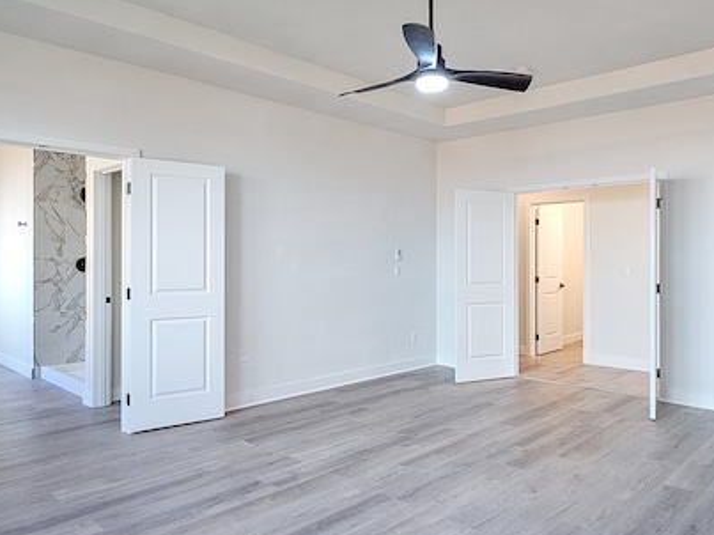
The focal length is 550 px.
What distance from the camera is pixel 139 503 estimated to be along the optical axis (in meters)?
3.29

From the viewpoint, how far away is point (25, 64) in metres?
3.97

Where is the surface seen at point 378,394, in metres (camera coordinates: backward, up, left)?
(-5.71, -1.29, -0.23)

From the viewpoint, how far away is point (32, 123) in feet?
13.2

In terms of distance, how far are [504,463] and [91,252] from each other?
4.14 meters

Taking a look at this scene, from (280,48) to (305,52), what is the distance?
0.69ft

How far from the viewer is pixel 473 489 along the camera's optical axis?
3.37 meters

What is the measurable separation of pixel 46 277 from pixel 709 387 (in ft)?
23.5

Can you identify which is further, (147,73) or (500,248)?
(500,248)

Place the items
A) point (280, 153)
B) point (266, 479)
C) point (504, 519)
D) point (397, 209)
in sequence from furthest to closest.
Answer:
point (397, 209) → point (280, 153) → point (266, 479) → point (504, 519)

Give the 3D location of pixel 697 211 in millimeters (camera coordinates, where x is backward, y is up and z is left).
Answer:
(-5082, 533, -3239)

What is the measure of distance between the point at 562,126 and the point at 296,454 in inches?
174

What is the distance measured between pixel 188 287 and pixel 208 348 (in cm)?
54

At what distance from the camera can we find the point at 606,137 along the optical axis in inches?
222

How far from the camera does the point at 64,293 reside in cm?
682

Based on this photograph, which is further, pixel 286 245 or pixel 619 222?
pixel 619 222

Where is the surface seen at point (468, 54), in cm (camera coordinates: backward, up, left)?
(-465, 184, -96)

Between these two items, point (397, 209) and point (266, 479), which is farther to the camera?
point (397, 209)

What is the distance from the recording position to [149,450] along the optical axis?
4.15m

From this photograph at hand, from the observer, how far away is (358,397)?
5572mm

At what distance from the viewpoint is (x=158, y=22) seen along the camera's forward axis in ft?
12.9

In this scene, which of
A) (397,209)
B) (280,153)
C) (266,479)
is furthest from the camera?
(397,209)

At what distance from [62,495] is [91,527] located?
0.53m
